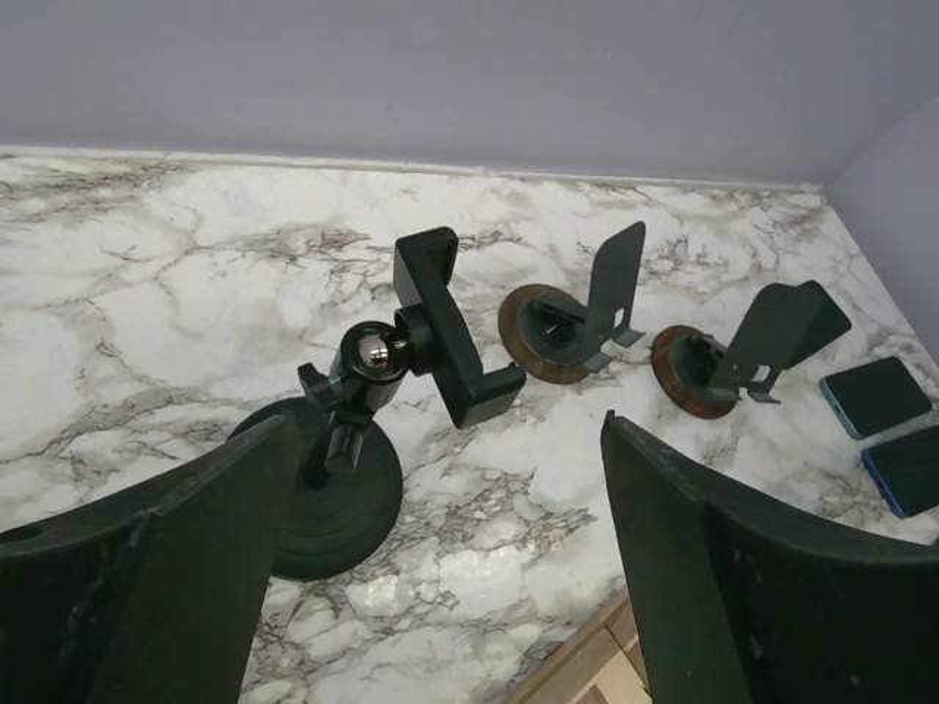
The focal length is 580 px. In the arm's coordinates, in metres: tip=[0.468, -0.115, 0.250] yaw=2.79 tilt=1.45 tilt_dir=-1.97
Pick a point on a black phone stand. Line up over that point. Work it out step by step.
Black phone stand: at (349, 484)
Where the gripper would land: (316, 590)
Offset right in the image ≈ 0.008 m
Offset up in the image ≈ 0.057 m
Image right, in the arm's axes = (cos(yaw), sin(yaw)) = (cos(2.79), sin(2.79)) = (-0.939, 0.344)
Image up, in the arm's axes = (-sin(yaw), cos(yaw)) = (-0.344, -0.939)
Move = offset right × image right + offset up × image up = 0.008 × (-0.939, 0.344) + 0.057 × (-0.344, -0.939) = (-0.027, -0.051) m
New position = tip + move = (0.468, -0.115) + (-0.027, -0.051) = (0.441, -0.166) m
Distance to move = √((-0.027)² + (-0.051)²) = 0.058 m
Lined up before the move (within 0.02 m)? 0.058 ≥ 0.02, so no
